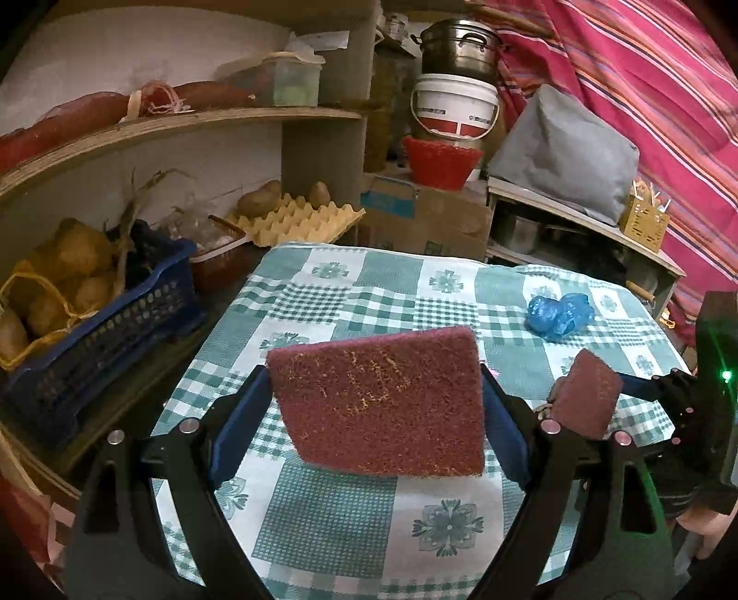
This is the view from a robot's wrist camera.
As seen in the photo, which lies farther from the camera: the spot at x=455, y=111 or the spot at x=535, y=351?
spot at x=455, y=111
the depth at the spot at x=308, y=492? In inches, please. Number only.
6.1
The spot at x=254, y=261 — depth? In inches, please. Number only.
21.0
Are the camera and the spot at x=417, y=205 more than 50 in apart? Write 1 for yes and 0 for no.
0
What's the depth of the spot at x=235, y=157 in this frame? In inches, please. Number only.
23.7
